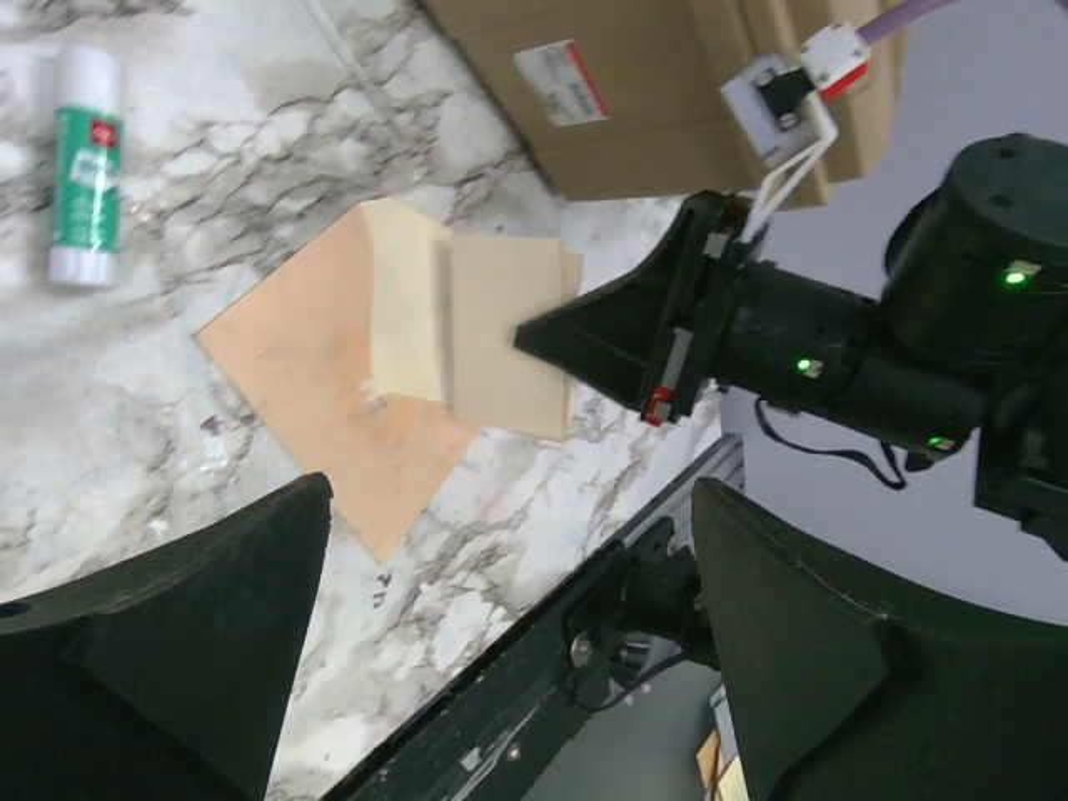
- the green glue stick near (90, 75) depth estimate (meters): 0.22
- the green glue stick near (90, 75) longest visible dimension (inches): 3
